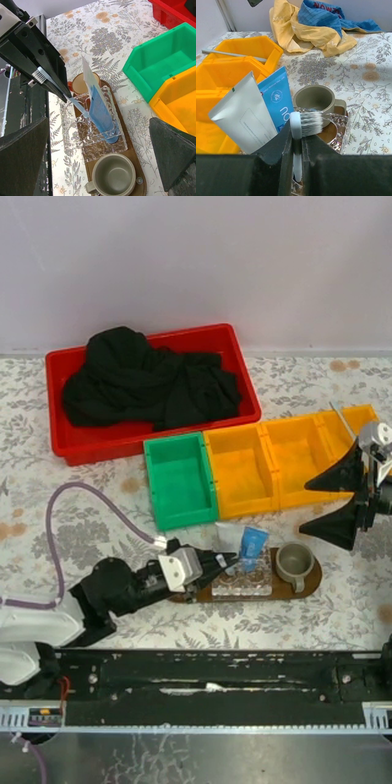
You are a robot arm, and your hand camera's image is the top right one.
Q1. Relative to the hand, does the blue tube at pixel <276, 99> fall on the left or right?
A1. Left.

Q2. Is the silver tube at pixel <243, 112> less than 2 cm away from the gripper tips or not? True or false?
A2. False.

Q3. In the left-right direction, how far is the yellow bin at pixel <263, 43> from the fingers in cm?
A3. 10 cm left.

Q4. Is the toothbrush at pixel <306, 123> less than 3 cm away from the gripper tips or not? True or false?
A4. False.

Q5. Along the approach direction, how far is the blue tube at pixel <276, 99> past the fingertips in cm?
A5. Approx. 3 cm.

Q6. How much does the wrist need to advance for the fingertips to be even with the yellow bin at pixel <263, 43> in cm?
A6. Approx. 36 cm.

